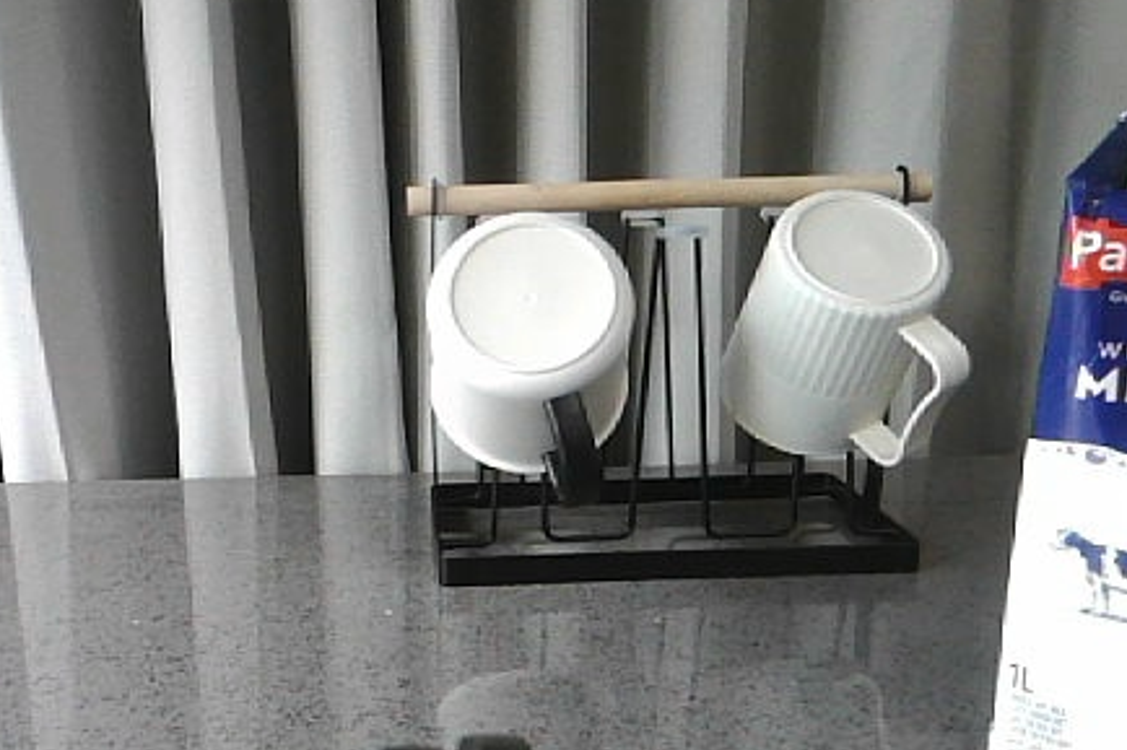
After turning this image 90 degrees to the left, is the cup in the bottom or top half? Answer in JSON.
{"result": "top"}
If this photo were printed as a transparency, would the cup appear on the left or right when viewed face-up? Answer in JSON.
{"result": "right"}
